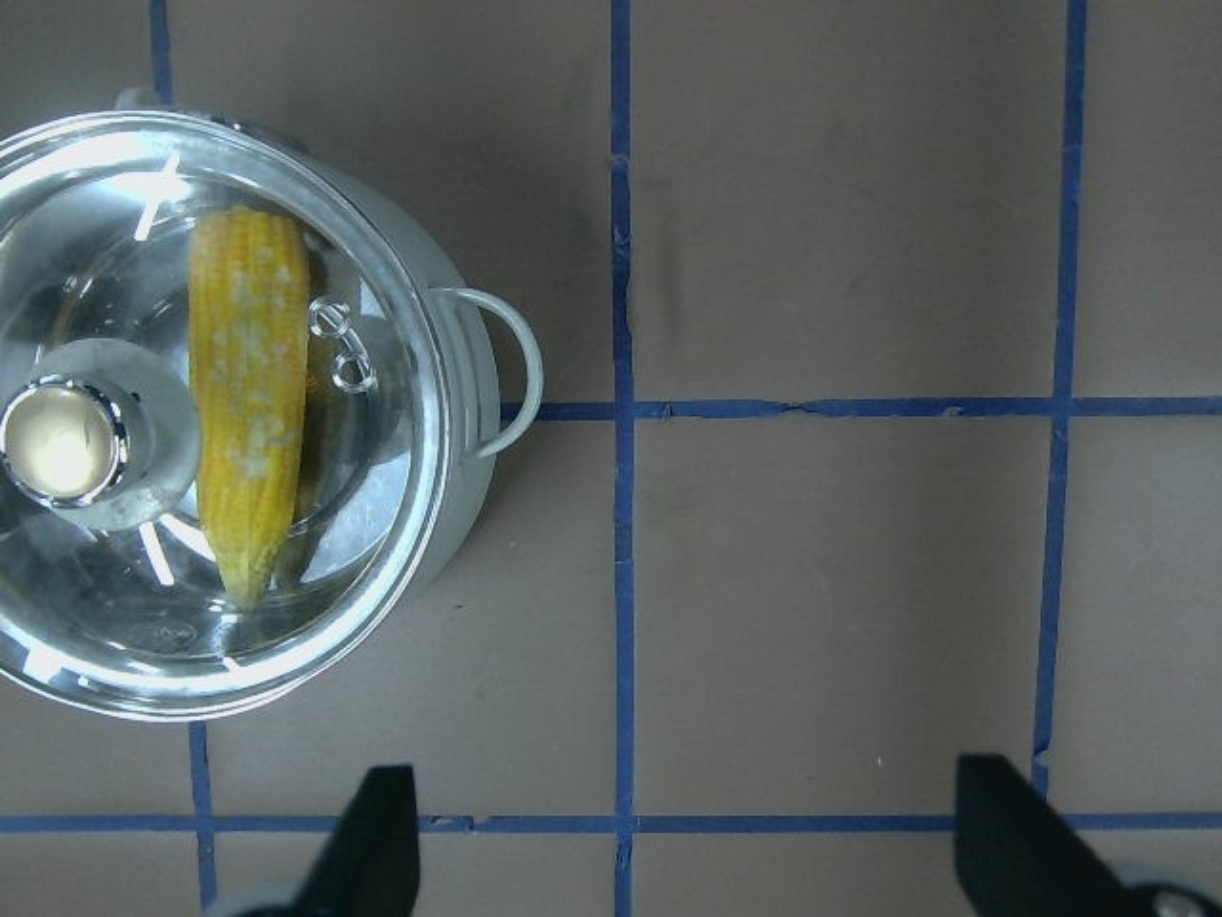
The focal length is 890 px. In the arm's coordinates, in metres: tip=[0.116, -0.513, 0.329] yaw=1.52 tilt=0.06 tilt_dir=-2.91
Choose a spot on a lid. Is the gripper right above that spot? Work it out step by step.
Lid: pixel (382, 575)
Going straight down, the gripper lands at: (648, 529)
Offset right in the image ≈ -0.111 m
Offset up in the image ≈ 0.000 m
Image right, in the arm's axes = (cos(yaw), sin(yaw)) = (cos(1.52), sin(1.52)) = (0.051, 0.999)
Image up, in the arm's axes = (-sin(yaw), cos(yaw)) = (-0.999, 0.051)
Move = offset right * image right + offset up * image up = -0.111 * (0.051, 0.999) + 0.000 * (-0.999, 0.051) = (-0.006, -0.111) m
Target = tip + move = (0.116, -0.513) + (-0.006, -0.111) = (0.110, -0.624) m
Length of the move = sqrt((-0.006)^2 + (-0.111)^2) = 0.111 m
Lined up (within 0.02 m)? 0.111 >= 0.02, so no
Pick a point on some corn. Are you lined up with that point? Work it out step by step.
Corn: pixel (251, 419)
Going straight down, the gripper lands at: (648, 529)
Offset right in the image ≈ -0.176 m
Offset up in the image ≈ 0.065 m
Image right, in the arm's axes = (cos(yaw), sin(yaw)) = (cos(1.52), sin(1.52)) = (0.051, 0.999)
Image up, in the arm's axes = (-sin(yaw), cos(yaw)) = (-0.999, 0.051)
Move = offset right * image right + offset up * image up = -0.176 * (0.051, 0.999) + 0.065 * (-0.999, 0.051) = (-0.074, -0.173) m
Target = tip + move = (0.116, -0.513) + (-0.074, -0.173) = (0.042, -0.686) m
Length of the move = sqrt((-0.074)^2 + (-0.173)^2) = 0.188 m
Lined up (within 0.02 m)? 0.188 >= 0.02, so no
